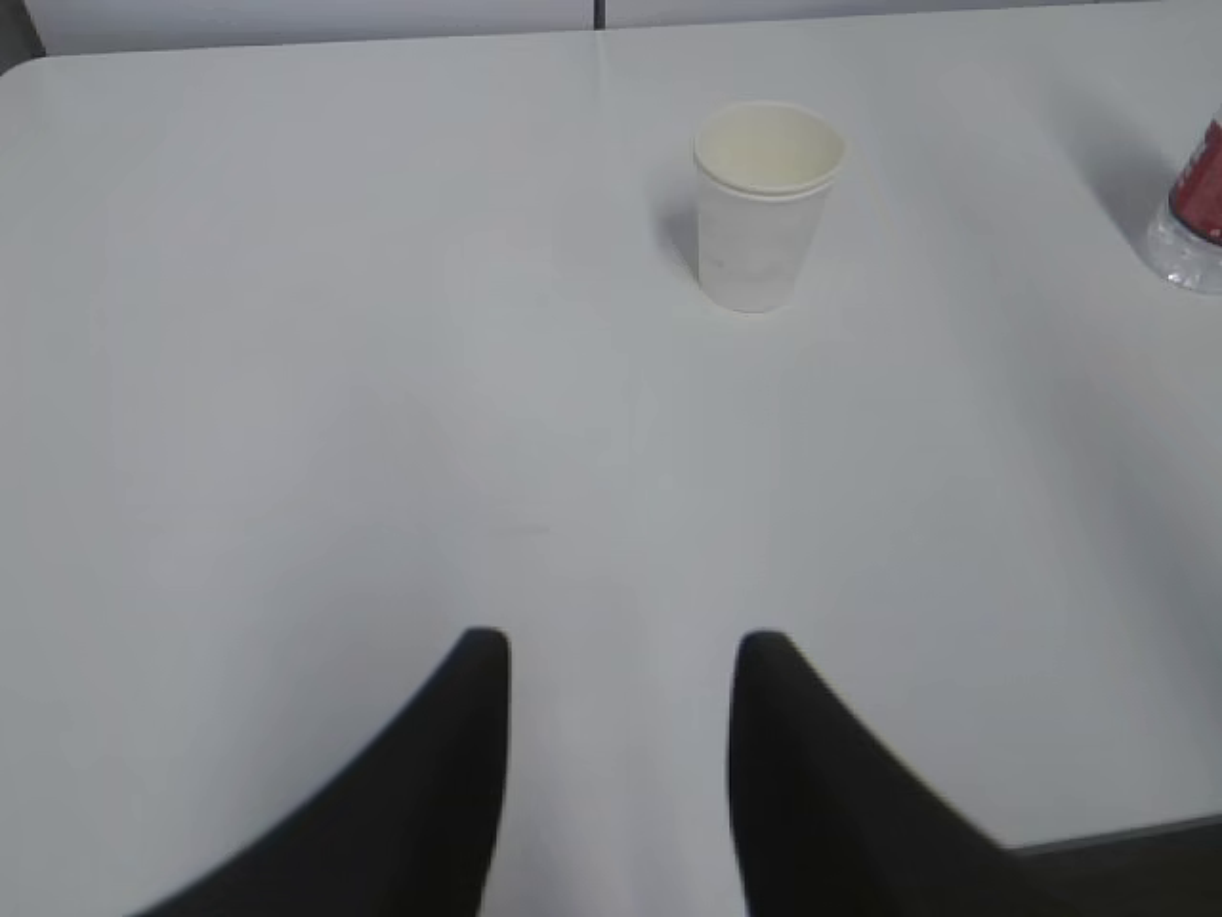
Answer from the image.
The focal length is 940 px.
**how far is it the bottle at <1186, 230> to the cup at <770, 157>
Answer in centimeters. Digits only.**
22.2

**What's the span of the cup along its longest direction, in centimeters? Digits only.**
10.3

**How wide does the hand have to open to take the cup, in centimeters? Digits only.**
6.0

**For this image, determine the depth of the cup. Answer in centimeters. Digits only.**
47.5

